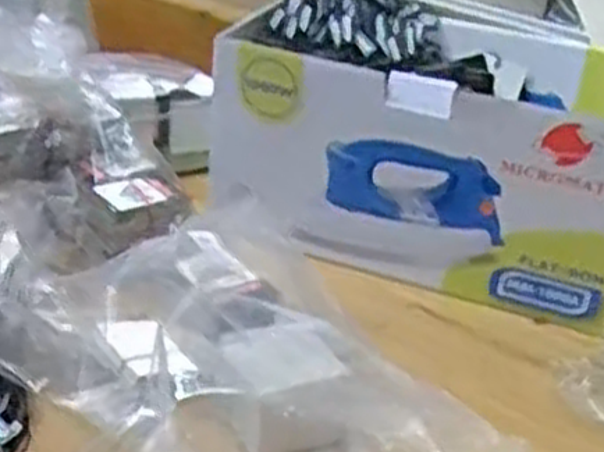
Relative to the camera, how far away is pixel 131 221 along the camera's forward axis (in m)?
0.62

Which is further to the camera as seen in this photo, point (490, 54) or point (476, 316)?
point (490, 54)

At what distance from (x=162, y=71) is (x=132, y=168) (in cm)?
17.8

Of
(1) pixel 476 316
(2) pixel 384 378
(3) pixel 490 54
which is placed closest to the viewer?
(2) pixel 384 378

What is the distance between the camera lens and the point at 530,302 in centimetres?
64.7

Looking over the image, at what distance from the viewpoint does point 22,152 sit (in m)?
0.66

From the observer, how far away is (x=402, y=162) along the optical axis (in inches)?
25.36

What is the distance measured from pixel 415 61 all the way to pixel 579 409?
23.9 cm

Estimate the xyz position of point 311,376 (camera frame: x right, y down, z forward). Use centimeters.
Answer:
(0.4, 6.9, 48.3)

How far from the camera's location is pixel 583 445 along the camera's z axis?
534mm

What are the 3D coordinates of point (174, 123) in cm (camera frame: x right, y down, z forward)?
(-9.2, -7.5, 77.4)

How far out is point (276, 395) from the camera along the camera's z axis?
0.47 m

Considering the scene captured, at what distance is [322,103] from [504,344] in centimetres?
18.1

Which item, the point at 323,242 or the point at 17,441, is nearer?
the point at 17,441

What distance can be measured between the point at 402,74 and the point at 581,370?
199mm

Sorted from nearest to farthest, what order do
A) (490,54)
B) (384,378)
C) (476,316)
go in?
1. (384,378)
2. (476,316)
3. (490,54)

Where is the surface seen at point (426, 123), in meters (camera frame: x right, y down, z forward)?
(0.073, -0.060, 0.626)

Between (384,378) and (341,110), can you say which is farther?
(341,110)

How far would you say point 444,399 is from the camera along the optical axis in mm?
470

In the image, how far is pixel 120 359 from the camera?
52.5cm

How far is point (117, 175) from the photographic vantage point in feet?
2.16

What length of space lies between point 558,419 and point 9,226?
0.32 m

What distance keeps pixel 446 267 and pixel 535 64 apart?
0.519ft
